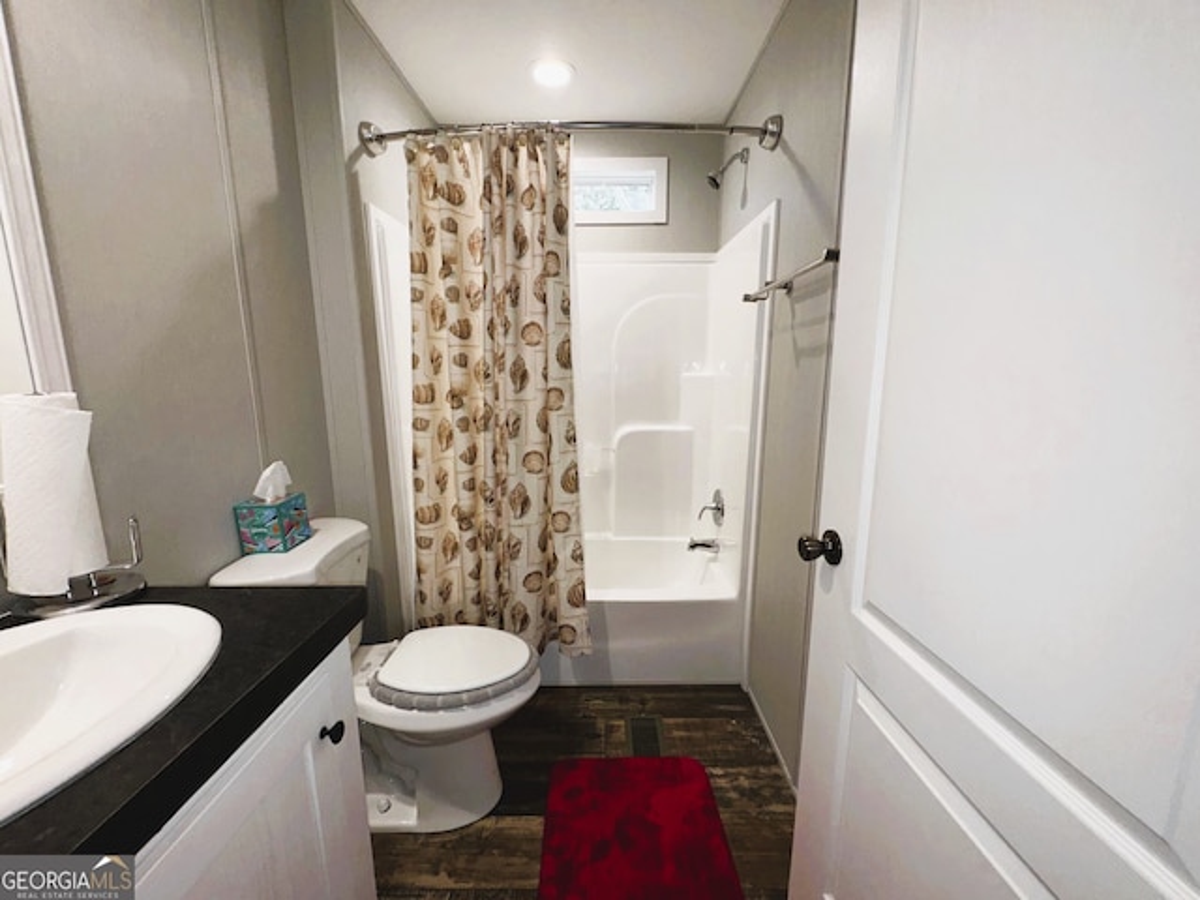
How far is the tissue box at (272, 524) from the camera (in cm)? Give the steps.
Opposite edges: (235, 530), (310, 518)
Actual span ≈ 19.1 cm
Apparent span = √((310 − 235)² + (530 − 518)²) = 76 px
Focal length ≈ 470 px
Distance = focal length × actual span / apparent span = 470 × 19.1 / 76 = 118.1 cm
